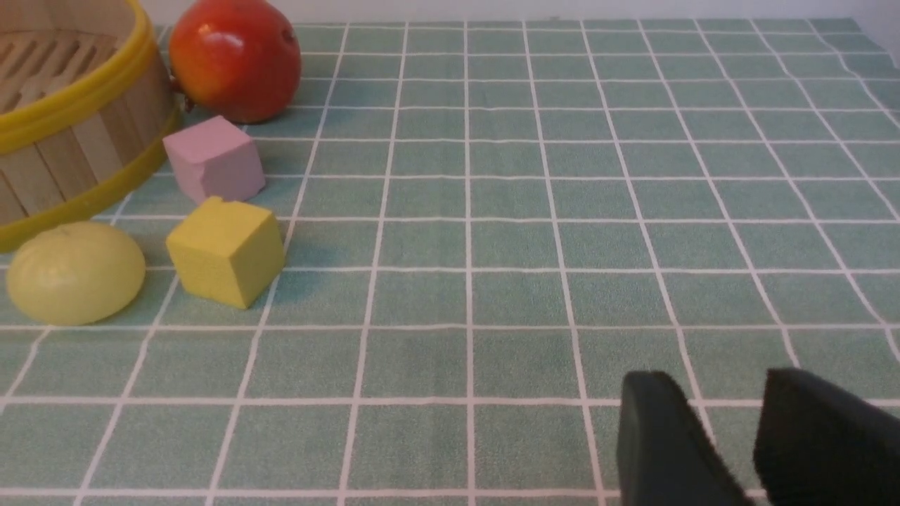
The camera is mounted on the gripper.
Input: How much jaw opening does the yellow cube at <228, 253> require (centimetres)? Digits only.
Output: 5.5
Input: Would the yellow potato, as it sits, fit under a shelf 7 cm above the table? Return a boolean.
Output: True
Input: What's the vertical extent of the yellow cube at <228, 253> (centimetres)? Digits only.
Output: 3.6
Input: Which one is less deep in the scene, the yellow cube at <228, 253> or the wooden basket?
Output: yellow cube
